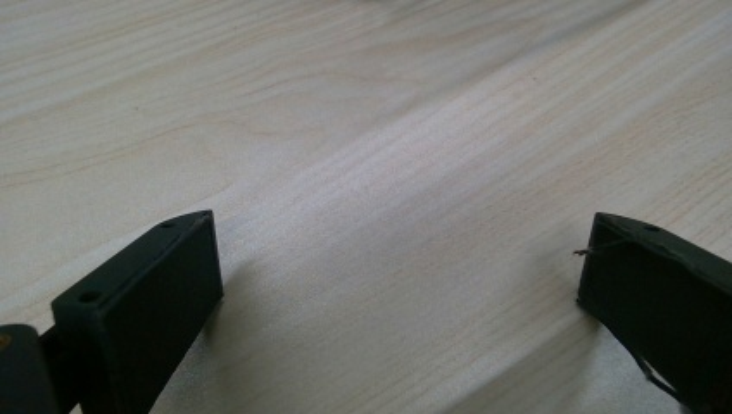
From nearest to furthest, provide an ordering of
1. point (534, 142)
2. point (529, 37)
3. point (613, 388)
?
point (613, 388)
point (534, 142)
point (529, 37)

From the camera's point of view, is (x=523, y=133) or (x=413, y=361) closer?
(x=413, y=361)

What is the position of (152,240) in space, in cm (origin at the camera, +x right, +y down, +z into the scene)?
(-4.2, 0.7, 7.3)

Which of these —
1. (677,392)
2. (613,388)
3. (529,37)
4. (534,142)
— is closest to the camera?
(677,392)

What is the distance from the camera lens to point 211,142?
122mm

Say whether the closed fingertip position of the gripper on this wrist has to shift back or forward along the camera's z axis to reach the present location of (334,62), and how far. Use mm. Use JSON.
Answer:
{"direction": "forward", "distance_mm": 23}

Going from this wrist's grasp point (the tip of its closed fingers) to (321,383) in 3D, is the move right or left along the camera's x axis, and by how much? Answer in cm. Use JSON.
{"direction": "left", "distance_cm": 2.0}

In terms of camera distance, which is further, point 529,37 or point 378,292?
point 529,37

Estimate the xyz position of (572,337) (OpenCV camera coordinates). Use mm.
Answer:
(53, 33, 95)

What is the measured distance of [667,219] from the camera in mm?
109

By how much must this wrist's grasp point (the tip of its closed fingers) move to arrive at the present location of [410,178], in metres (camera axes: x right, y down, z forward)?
(0.004, -0.016, 0.002)

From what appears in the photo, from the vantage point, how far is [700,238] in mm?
106

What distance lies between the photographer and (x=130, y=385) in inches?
2.40

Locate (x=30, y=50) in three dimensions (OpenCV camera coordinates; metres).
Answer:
(-0.127, -0.059, 0.141)

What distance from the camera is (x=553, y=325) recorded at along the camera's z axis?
9.7 centimetres

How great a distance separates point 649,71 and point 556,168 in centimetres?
5.8

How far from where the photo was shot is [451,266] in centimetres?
10.4

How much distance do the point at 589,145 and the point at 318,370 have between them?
107mm

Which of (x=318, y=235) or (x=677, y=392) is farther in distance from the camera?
(x=318, y=235)

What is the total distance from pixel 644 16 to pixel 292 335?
17.4cm

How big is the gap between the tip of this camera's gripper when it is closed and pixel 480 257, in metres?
0.025

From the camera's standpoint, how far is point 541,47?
139 mm

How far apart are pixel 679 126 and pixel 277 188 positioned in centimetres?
13.3

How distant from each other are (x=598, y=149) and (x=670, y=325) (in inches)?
2.88

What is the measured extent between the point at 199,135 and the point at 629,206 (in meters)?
0.136

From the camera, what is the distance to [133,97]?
0.131 meters

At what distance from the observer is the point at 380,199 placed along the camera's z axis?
0.113 meters
